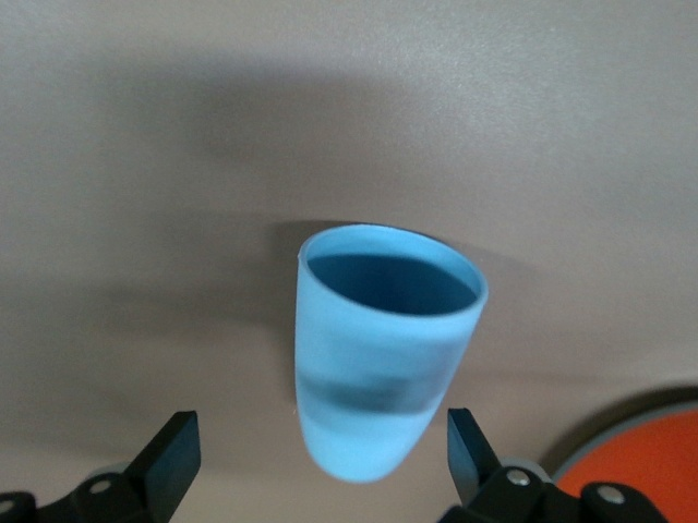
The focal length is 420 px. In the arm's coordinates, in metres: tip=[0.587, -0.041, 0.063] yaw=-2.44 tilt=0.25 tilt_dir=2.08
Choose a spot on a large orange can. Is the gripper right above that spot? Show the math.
Large orange can: at (647, 453)
Where the gripper would land: (325, 404)
Error right in the picture ≈ 0.166 m
Error up in the picture ≈ -0.062 m
Picture right, in the arm's axes = (cos(yaw), sin(yaw)) = (cos(-2.44), sin(-2.44)) = (-0.764, -0.645)
Picture up, in the arm's axes = (-sin(yaw), cos(yaw)) = (0.645, -0.764)
Move = error right × picture right + error up × picture up = 0.166 × (-0.764, -0.645) + (-0.062) × (0.645, -0.764) = (-0.167, -0.060) m
New position = tip + move = (0.587, -0.041) + (-0.167, -0.060) = (0.420, -0.101) m
Distance to move = √((-0.167)² + (-0.060)²) = 0.177 m
Lined up (within 0.02 m)? 0.177 ≥ 0.02, so no
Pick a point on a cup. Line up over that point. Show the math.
Cup: at (385, 349)
Where the gripper would land: (325, 404)
Error right in the picture ≈ 0.024 m
Error up in the picture ≈ 0.031 m
Picture right, in the arm's axes = (cos(yaw), sin(yaw)) = (cos(-2.44), sin(-2.44)) = (-0.764, -0.645)
Picture up, in the arm's axes = (-sin(yaw), cos(yaw)) = (0.645, -0.764)
Move = error right × picture right + error up × picture up = 0.024 × (-0.764, -0.645) + 0.031 × (0.645, -0.764) = (0.002, -0.039) m
New position = tip + move = (0.587, -0.041) + (0.002, -0.039) = (0.589, -0.080) m
Distance to move = √(0.002² + (-0.039)²) = 0.039 m
Lined up already (within 0.02 m)? 0.039 ≥ 0.02, so no
